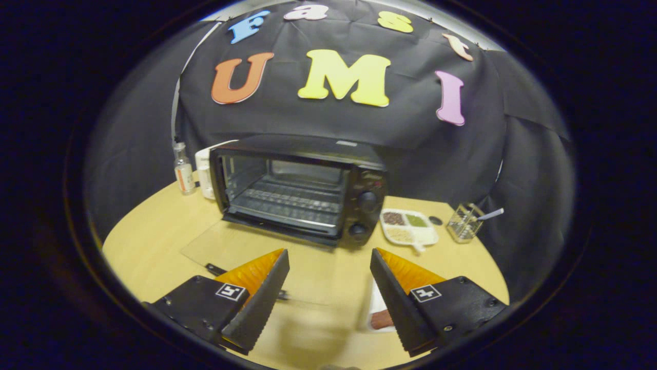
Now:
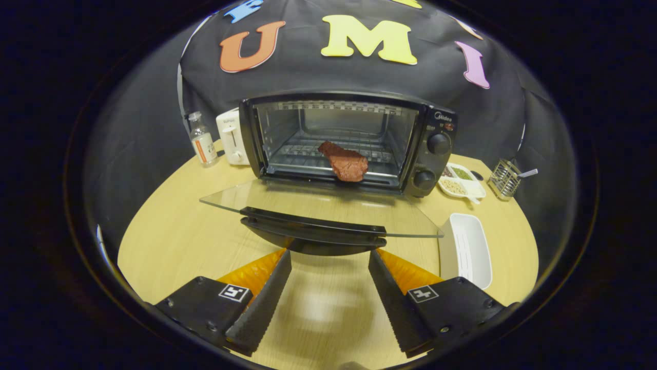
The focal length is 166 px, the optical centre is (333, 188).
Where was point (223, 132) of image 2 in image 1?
[199, 169]
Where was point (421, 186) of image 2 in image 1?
[354, 238]
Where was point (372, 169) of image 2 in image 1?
[319, 218]
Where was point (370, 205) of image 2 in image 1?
[309, 250]
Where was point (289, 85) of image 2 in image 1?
[266, 126]
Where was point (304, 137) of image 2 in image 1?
[269, 181]
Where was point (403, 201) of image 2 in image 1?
[341, 249]
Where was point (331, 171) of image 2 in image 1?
[281, 218]
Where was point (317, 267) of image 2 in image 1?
hidden
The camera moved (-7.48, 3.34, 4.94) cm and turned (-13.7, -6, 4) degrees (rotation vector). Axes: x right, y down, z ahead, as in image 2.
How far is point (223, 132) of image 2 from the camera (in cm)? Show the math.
Same point in image 1: (199, 169)
Lens distortion: too large to triangulate
Depth ~ 31.3 cm
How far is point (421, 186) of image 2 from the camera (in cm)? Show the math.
Same point in image 1: (354, 238)
Lens distortion: too large to triangulate
Depth ~ 25.9 cm
